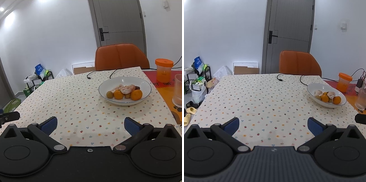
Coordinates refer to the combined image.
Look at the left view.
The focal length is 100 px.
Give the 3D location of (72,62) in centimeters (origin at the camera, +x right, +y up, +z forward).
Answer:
(-36.5, 55.8, 196.5)

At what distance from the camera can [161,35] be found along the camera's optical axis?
98.7cm

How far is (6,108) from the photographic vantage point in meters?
2.00

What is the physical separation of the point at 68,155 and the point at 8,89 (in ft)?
10.33

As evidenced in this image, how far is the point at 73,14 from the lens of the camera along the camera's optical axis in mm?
1501

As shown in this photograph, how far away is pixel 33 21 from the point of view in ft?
5.22

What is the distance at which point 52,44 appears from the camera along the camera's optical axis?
1825 millimetres

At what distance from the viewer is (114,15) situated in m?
1.43

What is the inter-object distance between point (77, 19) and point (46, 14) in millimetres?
690

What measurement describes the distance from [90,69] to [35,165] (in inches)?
75.28

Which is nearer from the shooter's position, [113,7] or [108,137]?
[108,137]

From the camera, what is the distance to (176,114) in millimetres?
258

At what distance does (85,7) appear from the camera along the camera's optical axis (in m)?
1.41

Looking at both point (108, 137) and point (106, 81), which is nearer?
point (108, 137)

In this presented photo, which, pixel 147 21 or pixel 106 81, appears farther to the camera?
pixel 147 21

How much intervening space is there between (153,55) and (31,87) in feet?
8.56

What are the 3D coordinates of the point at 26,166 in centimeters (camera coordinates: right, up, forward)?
(-3.2, -3.7, 3.4)
